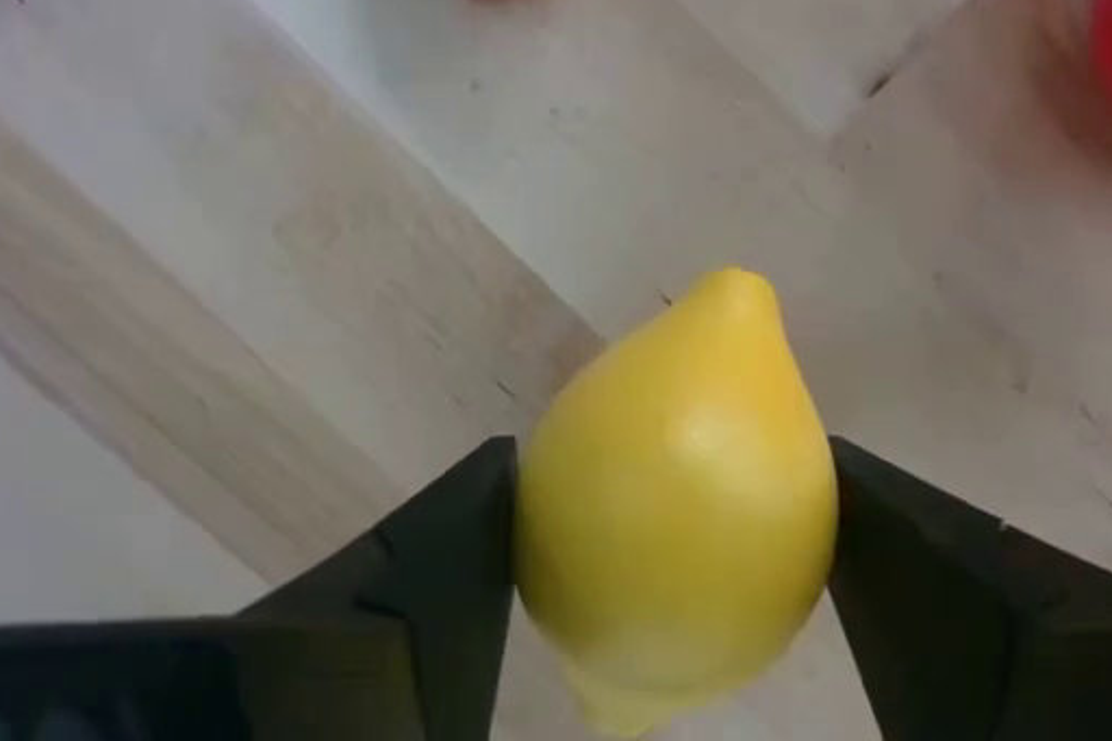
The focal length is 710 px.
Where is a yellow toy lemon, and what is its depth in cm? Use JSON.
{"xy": [674, 535], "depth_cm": 8.3}
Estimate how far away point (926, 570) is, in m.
0.073
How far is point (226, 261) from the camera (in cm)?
12.0
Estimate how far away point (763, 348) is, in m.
0.092
